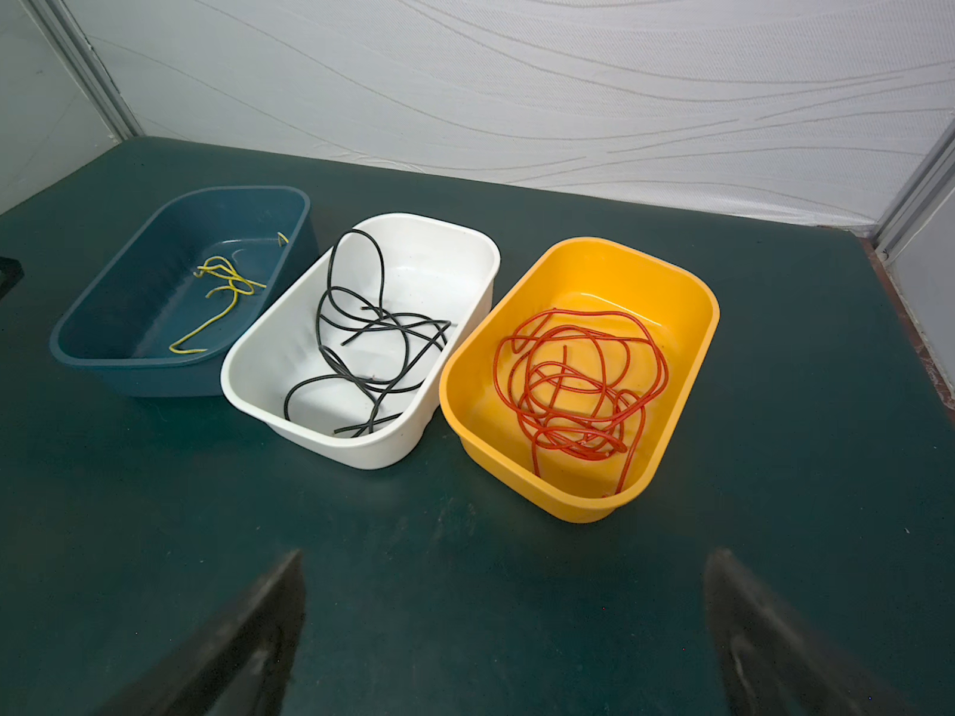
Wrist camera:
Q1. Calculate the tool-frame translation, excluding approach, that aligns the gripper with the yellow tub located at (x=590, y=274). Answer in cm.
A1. Shift 9cm right and 4cm down.

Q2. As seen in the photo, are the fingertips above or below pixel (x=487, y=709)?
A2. The fingertips appear above pixel (x=487, y=709) in the photo.

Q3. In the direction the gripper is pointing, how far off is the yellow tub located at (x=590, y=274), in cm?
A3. Something like 35cm.

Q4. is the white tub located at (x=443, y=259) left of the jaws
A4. yes

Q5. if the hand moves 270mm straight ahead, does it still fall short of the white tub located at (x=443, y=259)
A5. yes

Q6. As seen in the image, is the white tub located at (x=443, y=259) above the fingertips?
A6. Yes.

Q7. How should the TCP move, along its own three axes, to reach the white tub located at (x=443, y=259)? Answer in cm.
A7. Move 6cm left, 3cm down and 38cm forward.

